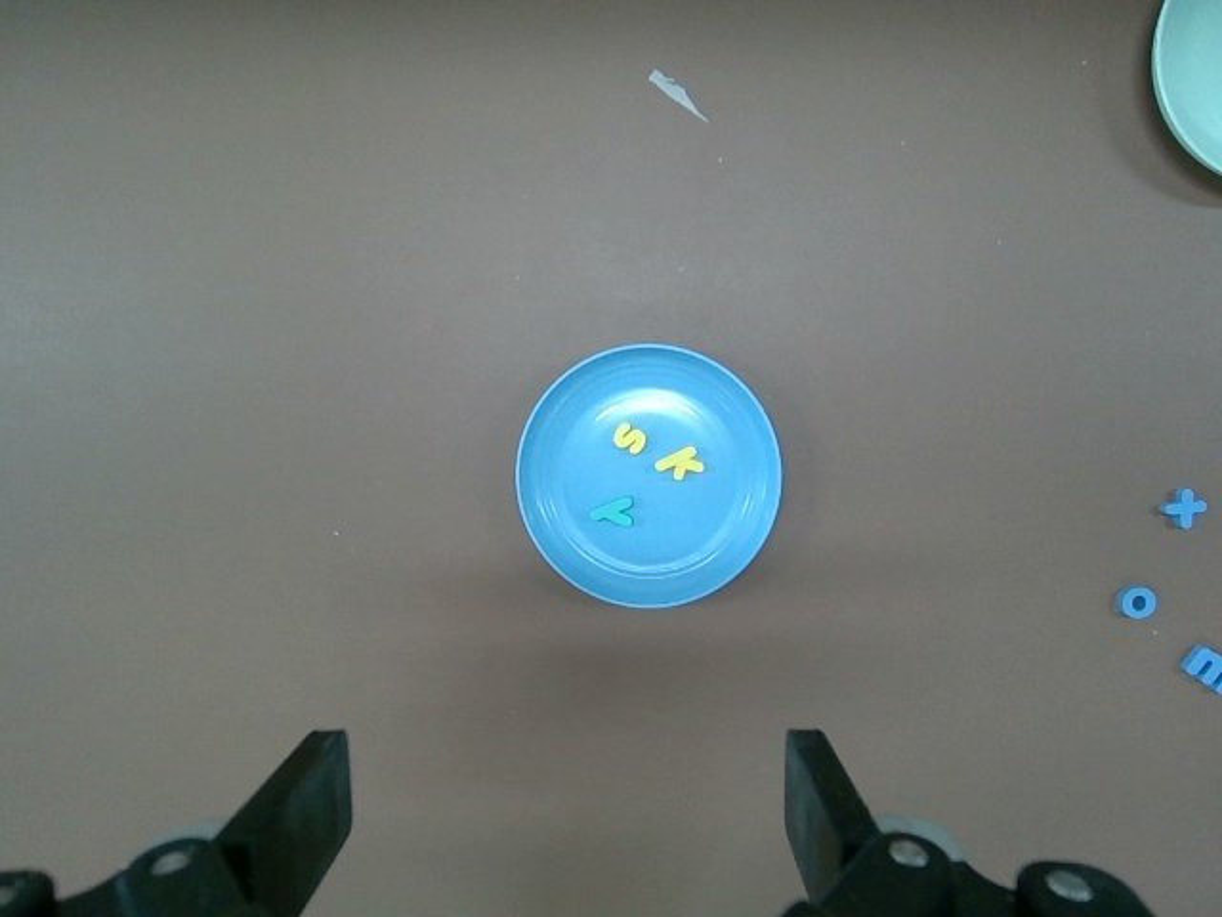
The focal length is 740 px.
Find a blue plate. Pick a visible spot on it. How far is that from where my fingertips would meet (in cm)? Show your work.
Where the fingertips would meet: pixel (570, 746), depth ~ 16.4 cm
Blue plate: pixel (646, 453), depth ~ 56.7 cm
Forward = object depth - fingertip depth = 56.7 - 16.4 = 40.3 cm
Right of the fingertips ~ 3.3 cm
Down from the fingertips ~ -7.2 cm
Distance = sqrt(forward**2 + right**2 + down**2) = sqrt(40.3**2 + 3.3**2 + (-7.2)**2) = 41.1 cm
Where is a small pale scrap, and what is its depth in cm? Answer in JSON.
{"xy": [659, 77], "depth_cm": 55.0}
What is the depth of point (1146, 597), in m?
0.561
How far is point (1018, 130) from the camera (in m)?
0.541
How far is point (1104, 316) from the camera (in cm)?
54.9
